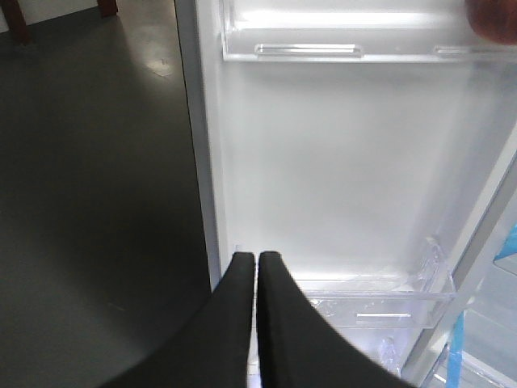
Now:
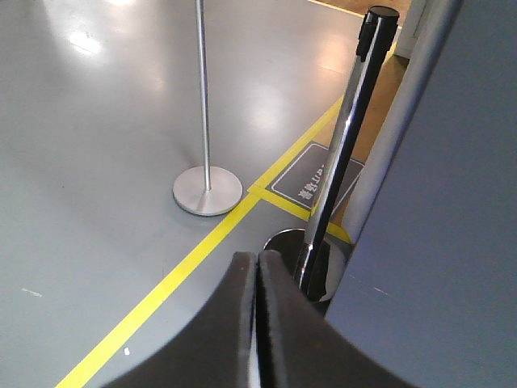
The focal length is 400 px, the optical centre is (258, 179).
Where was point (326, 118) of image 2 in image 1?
hidden
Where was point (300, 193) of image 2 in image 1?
hidden
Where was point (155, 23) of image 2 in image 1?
hidden
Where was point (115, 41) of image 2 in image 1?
hidden
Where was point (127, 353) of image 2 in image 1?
hidden
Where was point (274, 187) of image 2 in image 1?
hidden
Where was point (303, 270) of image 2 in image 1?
hidden
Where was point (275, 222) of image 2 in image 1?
hidden
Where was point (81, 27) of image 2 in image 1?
[155, 55]
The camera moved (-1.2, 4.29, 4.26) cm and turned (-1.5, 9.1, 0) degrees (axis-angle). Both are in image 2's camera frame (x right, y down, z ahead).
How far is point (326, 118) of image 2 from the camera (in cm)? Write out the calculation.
In image 1: hidden, so can't triangulate
Depth ≈ 208.2 cm
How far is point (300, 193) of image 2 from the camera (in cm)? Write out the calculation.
In image 1: hidden, so can't triangulate
Depth ≈ 162.5 cm
